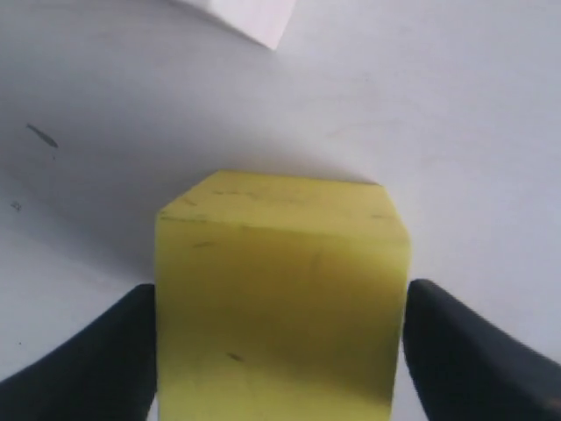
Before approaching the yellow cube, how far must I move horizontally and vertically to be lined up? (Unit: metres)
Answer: 0.001 m to the left, 0.020 m up
